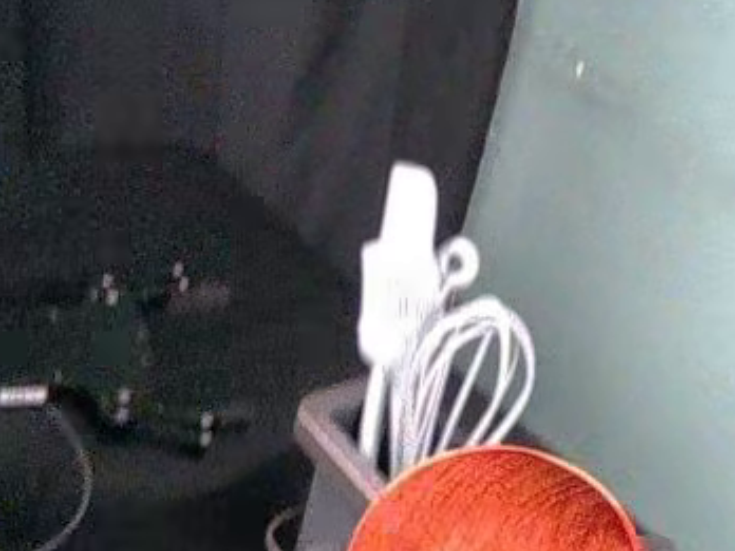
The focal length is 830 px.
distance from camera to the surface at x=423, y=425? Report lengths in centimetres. Depth: 33.2cm.
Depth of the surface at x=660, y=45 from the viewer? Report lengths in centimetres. The depth is 79.2cm.
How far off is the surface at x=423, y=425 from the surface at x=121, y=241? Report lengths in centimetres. I get 47.4cm.
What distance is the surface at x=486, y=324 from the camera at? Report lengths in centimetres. That's 30.0cm.
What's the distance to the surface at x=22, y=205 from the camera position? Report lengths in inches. 29.4in from the camera.
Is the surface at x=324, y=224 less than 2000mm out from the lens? Yes
